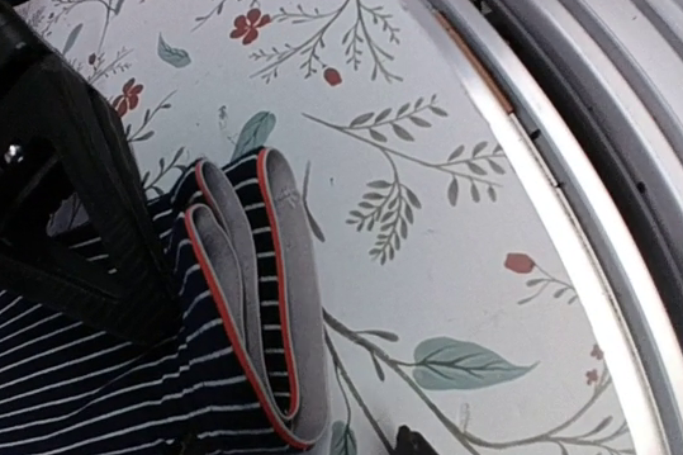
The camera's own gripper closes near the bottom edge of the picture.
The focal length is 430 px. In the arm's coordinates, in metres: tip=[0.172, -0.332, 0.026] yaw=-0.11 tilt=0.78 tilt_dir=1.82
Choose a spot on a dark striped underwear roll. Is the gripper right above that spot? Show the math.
Dark striped underwear roll: at (36, 385)
Going straight down, the gripper lands at: (318, 439)
Gap right in the picture ≈ -0.123 m
Gap up in the picture ≈ 0.004 m
Picture right, in the arm's axes = (cos(yaw), sin(yaw)) = (cos(-0.11), sin(-0.11)) = (0.994, -0.110)
Picture up, in the arm's axes = (-sin(yaw), cos(yaw)) = (0.110, 0.994)
Move = gap right × picture right + gap up × picture up = -0.123 × (0.994, -0.110) + 0.004 × (0.110, 0.994) = (-0.122, 0.018) m
Goal = tip + move = (0.172, -0.332) + (-0.122, 0.018) = (0.050, -0.314) m
Length of the move = √((-0.122)² + 0.018²) = 0.123 m
Lined up (within 0.02 m)? 0.123 ≥ 0.02, so no
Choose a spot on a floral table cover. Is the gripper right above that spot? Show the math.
Floral table cover: at (221, 43)
Going straight down, the gripper lands at: (318, 439)
Gap right in the picture ≈ -0.042 m
Gap up in the picture ≈ 0.146 m
Picture right, in the arm's axes = (cos(yaw), sin(yaw)) = (cos(-0.11), sin(-0.11)) = (0.994, -0.110)
Picture up, in the arm's axes = (-sin(yaw), cos(yaw)) = (0.110, 0.994)
Move = gap right × picture right + gap up × picture up = -0.042 × (0.994, -0.110) + 0.146 × (0.110, 0.994) = (-0.026, 0.150) m
Goal = tip + move = (0.172, -0.332) + (-0.026, 0.150) = (0.146, -0.182) m
Length of the move = √((-0.026)² + 0.150²) = 0.152 m
Lined up (within 0.02 m)? 0.152 ≥ 0.02, so no
